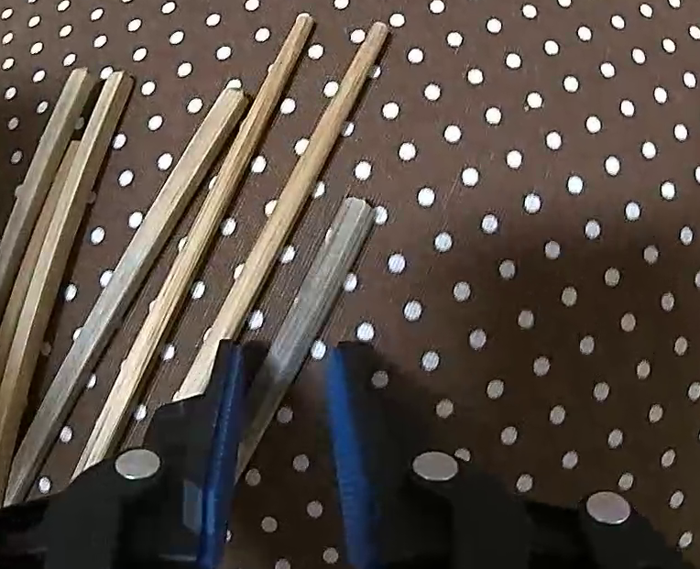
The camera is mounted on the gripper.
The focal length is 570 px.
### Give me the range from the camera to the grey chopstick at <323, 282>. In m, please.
0.129 m

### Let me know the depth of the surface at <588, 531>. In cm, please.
7.1 cm

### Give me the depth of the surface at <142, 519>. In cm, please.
7.0 cm

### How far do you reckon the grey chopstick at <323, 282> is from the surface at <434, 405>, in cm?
3.8 cm

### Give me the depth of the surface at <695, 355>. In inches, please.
4.7 in

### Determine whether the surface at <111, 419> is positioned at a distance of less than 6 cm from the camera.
nope

